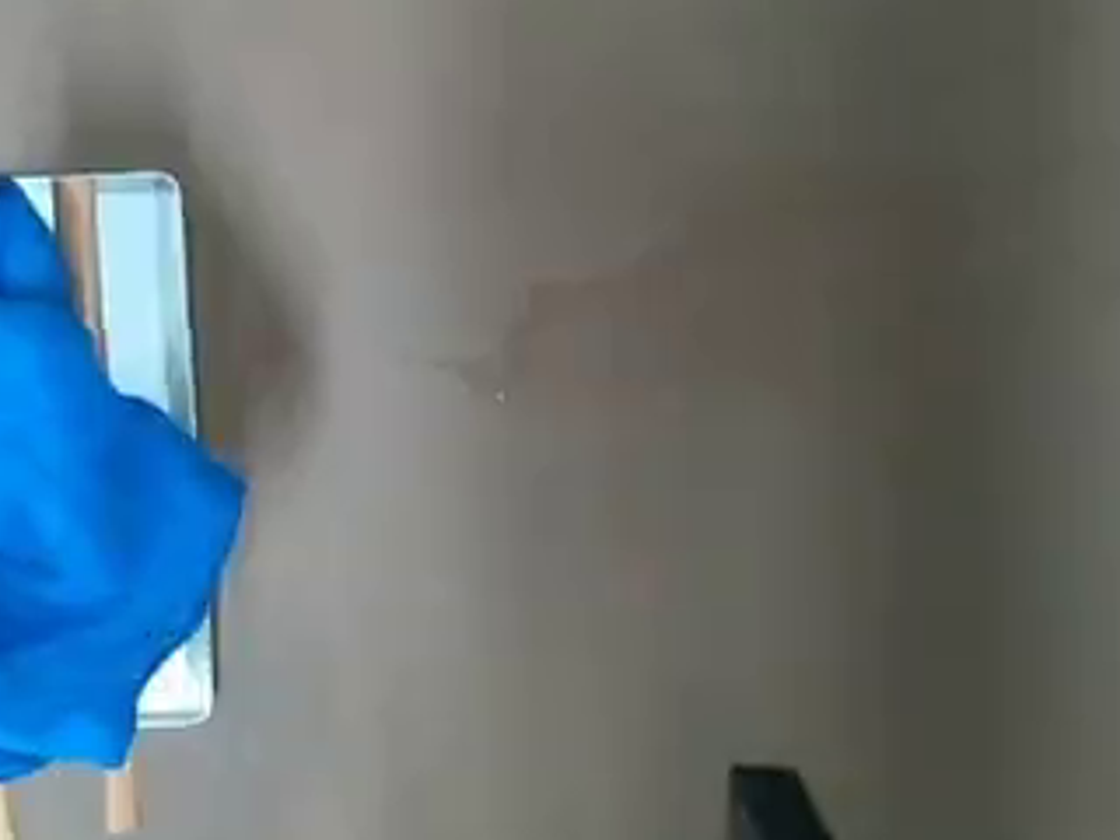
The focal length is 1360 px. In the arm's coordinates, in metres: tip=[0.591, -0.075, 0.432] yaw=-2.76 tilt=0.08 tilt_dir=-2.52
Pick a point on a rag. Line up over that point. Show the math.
Rag: pixel (26, 488)
Spot straight below the gripper: (331, 358)
Offset right in the image: about -0.096 m
Offset up in the image: about -0.022 m
Image right, in the arm's axes = (cos(yaw), sin(yaw)) = (cos(-2.76), sin(-2.76)) = (-0.928, -0.372)
Image up, in the arm's axes = (-sin(yaw), cos(yaw)) = (0.372, -0.928)
Move = offset right * image right + offset up * image up = -0.096 * (-0.928, -0.372) + (-0.022) * (0.372, -0.928) = (0.081, 0.056) m
Target = tip + move = (0.591, -0.075) + (0.081, 0.056) = (0.672, -0.019) m
Distance to move = sqrt(0.081^2 + 0.056^2) = 0.098 m
Lined up to begin with (within 0.02 m)? 0.098 >= 0.02, so no
